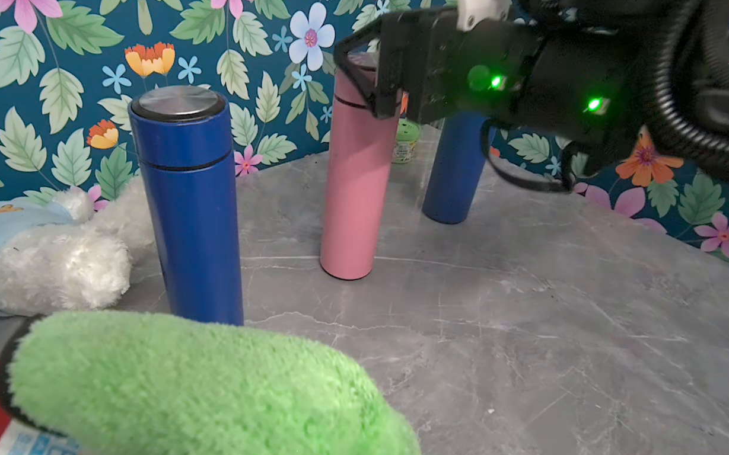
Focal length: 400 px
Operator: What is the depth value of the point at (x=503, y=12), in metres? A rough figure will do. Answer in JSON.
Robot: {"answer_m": 0.29}
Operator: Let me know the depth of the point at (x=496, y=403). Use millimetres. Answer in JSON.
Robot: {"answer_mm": 370}
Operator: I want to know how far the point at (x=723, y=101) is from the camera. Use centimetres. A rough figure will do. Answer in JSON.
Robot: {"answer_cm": 21}
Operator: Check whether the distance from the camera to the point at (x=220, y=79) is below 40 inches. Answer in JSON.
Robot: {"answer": true}
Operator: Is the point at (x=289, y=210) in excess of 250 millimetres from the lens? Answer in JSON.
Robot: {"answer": true}
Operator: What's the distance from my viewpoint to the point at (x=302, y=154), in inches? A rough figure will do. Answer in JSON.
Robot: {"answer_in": 29}
